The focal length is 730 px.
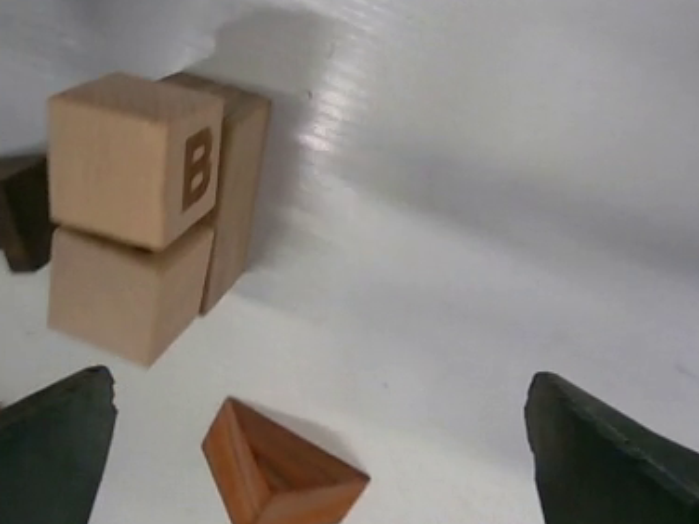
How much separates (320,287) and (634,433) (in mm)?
137

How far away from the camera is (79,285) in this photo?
179 mm

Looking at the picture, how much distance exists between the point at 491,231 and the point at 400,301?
0.036 m

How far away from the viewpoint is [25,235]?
8.58 inches

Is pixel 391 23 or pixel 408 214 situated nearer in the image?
pixel 391 23

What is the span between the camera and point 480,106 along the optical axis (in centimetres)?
19.5

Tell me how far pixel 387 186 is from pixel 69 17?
105 millimetres

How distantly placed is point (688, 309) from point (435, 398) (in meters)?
0.081

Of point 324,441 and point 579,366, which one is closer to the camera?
point 579,366

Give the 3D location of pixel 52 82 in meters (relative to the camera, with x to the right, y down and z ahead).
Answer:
(-0.091, -0.055, 0.225)

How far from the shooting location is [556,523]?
126 millimetres

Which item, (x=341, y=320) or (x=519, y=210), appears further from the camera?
(x=341, y=320)

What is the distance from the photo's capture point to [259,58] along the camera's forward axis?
205 mm

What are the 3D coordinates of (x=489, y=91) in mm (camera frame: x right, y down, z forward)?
(37, -44, 193)

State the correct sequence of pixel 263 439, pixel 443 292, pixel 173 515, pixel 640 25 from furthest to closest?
1. pixel 173 515
2. pixel 263 439
3. pixel 443 292
4. pixel 640 25

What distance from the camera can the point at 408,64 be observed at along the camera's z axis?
7.70 inches

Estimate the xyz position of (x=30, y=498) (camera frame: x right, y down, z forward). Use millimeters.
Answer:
(-49, 36, 109)

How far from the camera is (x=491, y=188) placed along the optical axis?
20.4 centimetres

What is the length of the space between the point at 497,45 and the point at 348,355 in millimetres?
106

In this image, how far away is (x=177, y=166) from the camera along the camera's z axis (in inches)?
6.46

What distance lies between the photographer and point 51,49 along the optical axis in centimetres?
22.0

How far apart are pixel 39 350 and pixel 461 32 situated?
7.55 inches

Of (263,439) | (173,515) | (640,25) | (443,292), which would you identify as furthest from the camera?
(173,515)
